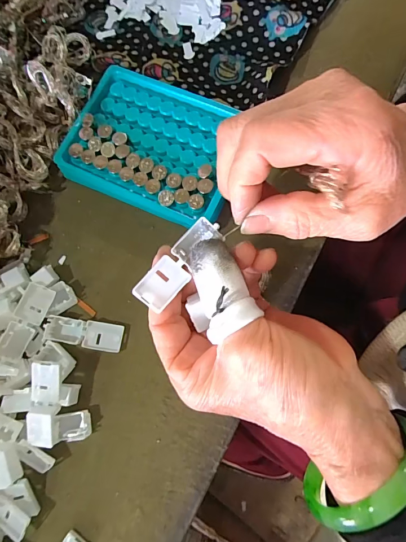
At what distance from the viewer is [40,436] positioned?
22.2 centimetres

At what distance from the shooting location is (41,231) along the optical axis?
27.6 centimetres

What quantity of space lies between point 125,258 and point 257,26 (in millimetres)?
226

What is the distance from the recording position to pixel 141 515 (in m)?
0.22

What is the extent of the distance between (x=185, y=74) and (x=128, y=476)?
311mm

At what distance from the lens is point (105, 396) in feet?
0.80

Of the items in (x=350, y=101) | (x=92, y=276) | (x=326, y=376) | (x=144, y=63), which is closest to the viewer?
(x=350, y=101)

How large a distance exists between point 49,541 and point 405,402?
10.43 inches

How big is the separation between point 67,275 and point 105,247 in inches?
1.44

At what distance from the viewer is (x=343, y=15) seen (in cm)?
29.6

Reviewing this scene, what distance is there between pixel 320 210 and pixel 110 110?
0.654 ft

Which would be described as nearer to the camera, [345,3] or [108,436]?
[108,436]

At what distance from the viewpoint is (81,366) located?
0.817 ft

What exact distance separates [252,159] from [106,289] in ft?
0.53

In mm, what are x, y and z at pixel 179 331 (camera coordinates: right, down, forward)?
(-13, 33, 186)

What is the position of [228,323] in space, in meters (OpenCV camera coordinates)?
(0.012, 0.024, 0.157)

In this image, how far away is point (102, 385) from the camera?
24.7 cm

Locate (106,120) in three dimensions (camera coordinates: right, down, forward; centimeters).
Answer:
(-7.7, -11.9, 26.8)

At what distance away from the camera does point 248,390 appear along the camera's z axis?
0.516 feet

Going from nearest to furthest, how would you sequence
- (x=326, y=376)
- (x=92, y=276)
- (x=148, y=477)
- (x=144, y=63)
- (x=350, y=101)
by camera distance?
1. (x=350, y=101)
2. (x=326, y=376)
3. (x=148, y=477)
4. (x=92, y=276)
5. (x=144, y=63)

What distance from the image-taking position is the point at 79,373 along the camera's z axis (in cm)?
24.9

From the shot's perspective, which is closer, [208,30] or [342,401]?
[342,401]
